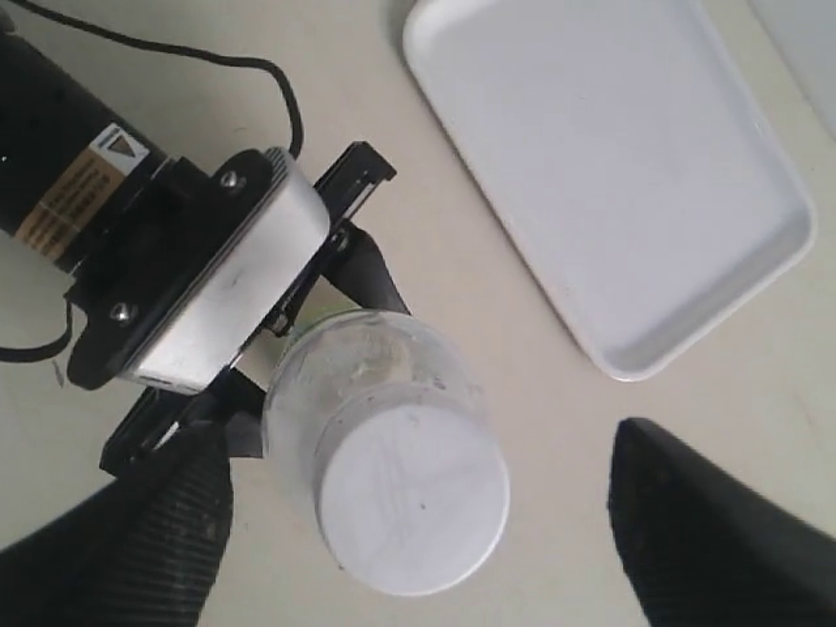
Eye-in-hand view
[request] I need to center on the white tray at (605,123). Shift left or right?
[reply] Right.
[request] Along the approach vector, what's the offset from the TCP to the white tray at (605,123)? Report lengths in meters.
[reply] 0.320 meters.
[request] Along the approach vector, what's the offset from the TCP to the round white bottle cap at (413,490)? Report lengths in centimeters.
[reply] 1.2 centimeters.
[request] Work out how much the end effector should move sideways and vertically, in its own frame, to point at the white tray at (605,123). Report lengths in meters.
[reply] 0.122 meters right / 0.028 meters up.
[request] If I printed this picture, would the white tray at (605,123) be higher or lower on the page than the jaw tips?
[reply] Higher.
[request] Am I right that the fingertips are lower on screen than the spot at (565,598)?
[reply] No.
